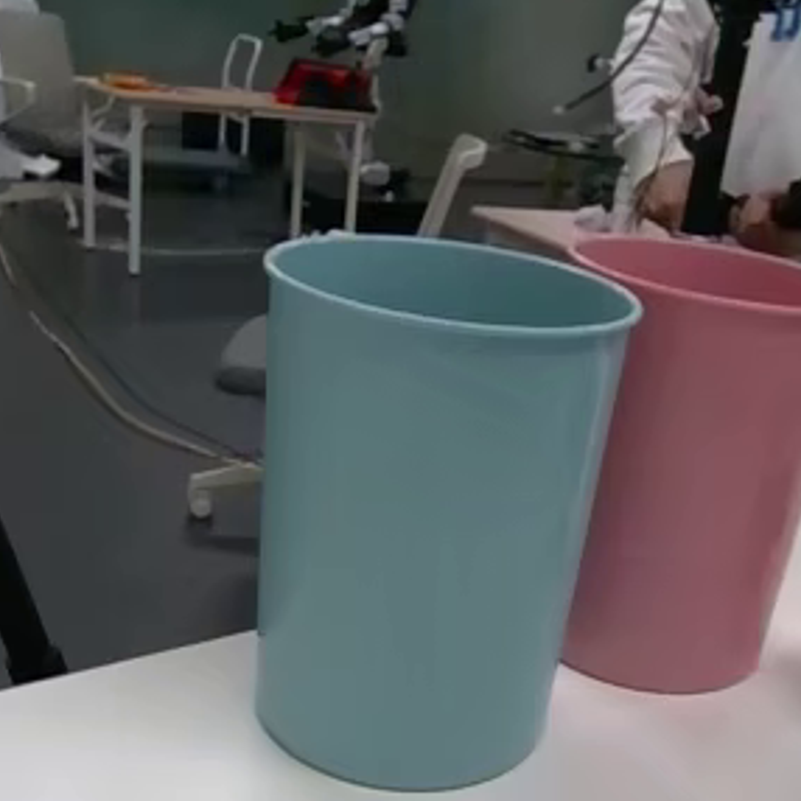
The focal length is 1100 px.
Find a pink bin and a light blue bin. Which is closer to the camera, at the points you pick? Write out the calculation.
Pink bin: at (726, 401), depth ≈ 48.2 cm
Light blue bin: at (432, 463), depth ≈ 38.2 cm
Compare the depths: 38.2 < 48.2
Answer: light blue bin
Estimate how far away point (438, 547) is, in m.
0.399
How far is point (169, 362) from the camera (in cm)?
331.1
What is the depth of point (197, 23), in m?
4.980
